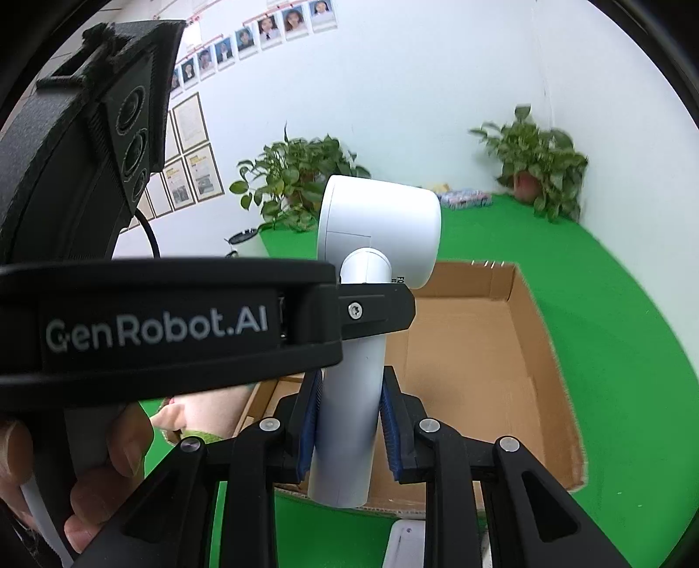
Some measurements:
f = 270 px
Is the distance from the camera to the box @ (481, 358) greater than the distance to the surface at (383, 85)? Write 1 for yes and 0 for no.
0
